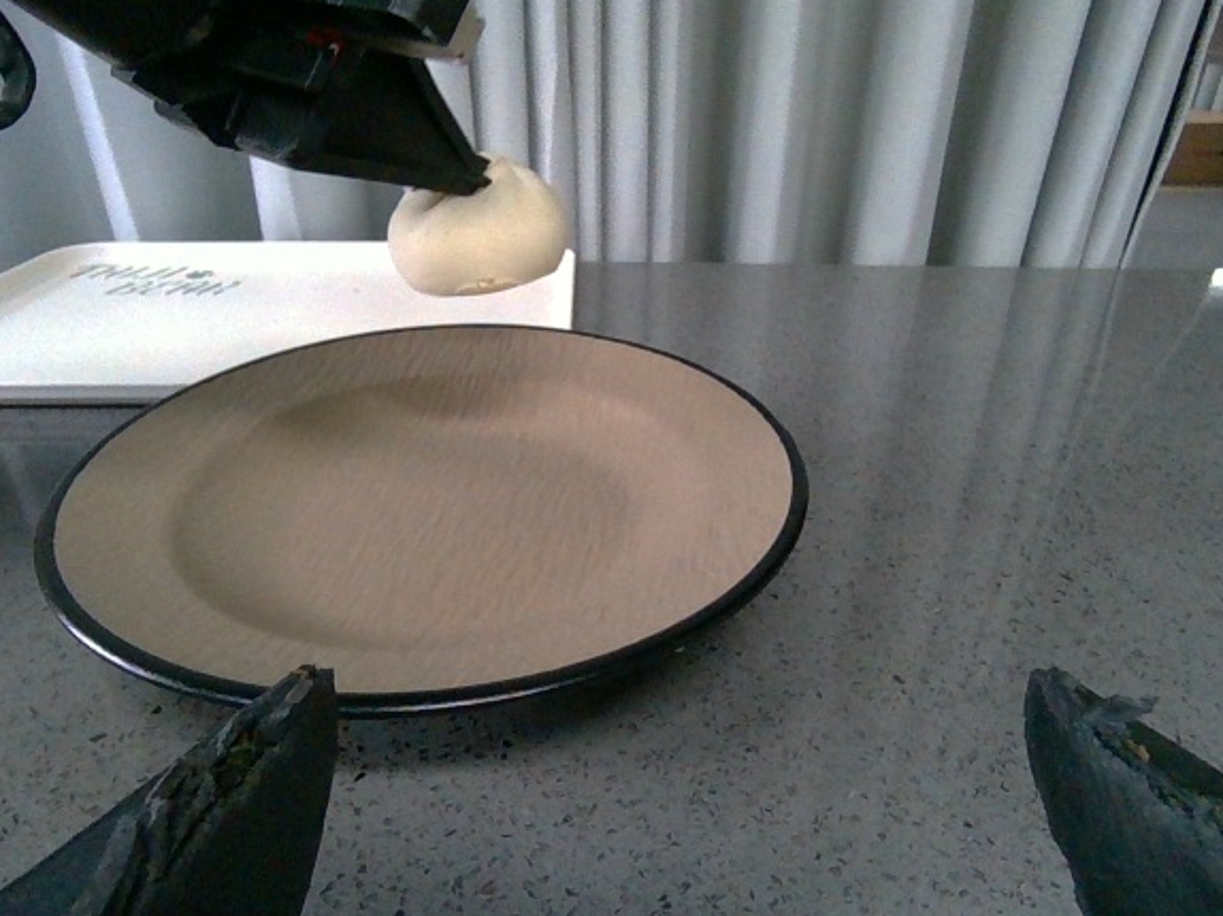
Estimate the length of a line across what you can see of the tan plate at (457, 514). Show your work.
Physical size ≈ 21.2 cm
Edge pixels: (36, 553), (807, 486)
Apparent size = √((807 - 36)² + (553 - 486)²) = 774 px
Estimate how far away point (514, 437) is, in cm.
33.2
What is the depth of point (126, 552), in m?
0.234
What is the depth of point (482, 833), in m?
0.203
